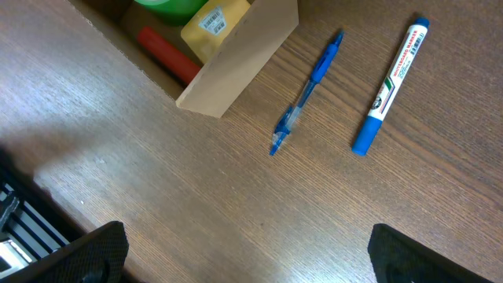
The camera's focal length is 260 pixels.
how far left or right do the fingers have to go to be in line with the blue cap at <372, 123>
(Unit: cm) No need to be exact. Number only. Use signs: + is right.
12
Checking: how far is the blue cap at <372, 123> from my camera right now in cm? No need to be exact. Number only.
24
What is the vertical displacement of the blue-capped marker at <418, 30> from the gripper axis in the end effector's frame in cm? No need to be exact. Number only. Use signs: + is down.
-7
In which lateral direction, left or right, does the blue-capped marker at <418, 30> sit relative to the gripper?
right
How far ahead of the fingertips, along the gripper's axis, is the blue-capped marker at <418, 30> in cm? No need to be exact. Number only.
19
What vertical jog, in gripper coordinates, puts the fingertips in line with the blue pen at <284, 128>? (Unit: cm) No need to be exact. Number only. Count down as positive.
3
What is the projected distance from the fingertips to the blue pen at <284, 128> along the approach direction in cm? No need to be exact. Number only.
18
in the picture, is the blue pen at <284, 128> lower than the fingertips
no
